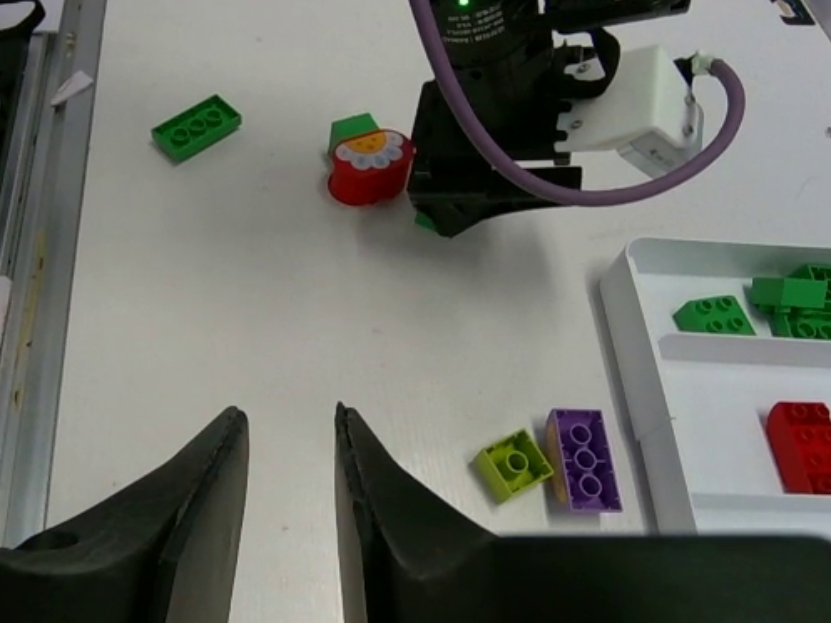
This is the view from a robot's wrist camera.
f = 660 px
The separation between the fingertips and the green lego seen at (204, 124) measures 40.9 cm.
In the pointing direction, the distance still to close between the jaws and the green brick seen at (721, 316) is 22.2 cm.
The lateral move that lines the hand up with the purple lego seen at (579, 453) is 16.3 cm right.
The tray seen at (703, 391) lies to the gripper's right.
